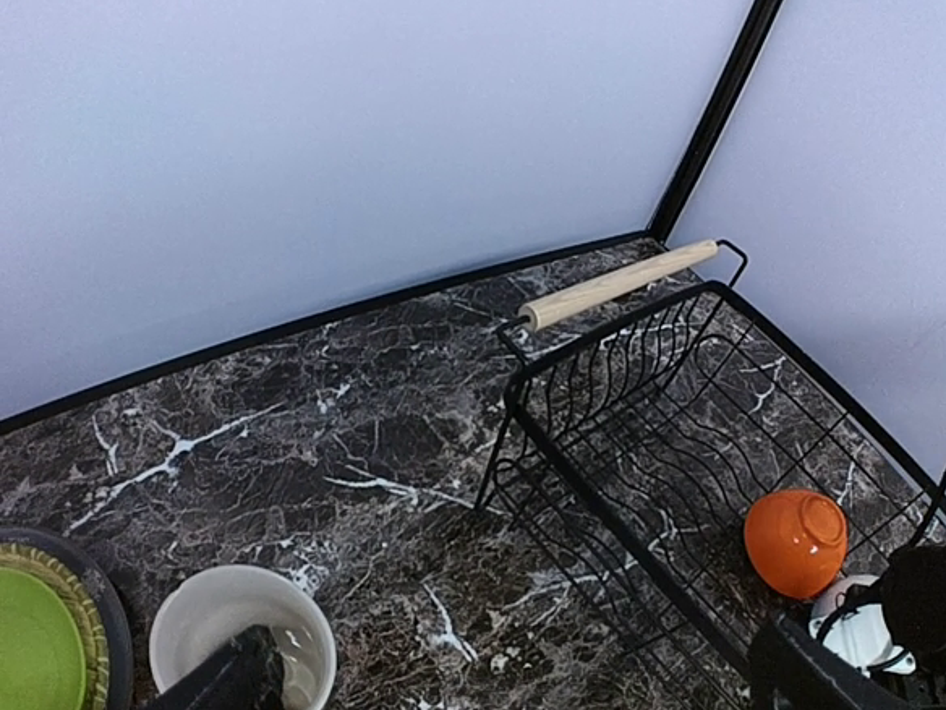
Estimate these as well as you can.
Gripper's trailing side when heading for the cup, camera view: right or left?
=> Right.
If the gripper slid straight sideways into the cup, which side of the cup, as the camera sees it, would not take the hit, left or right?
=> Left.
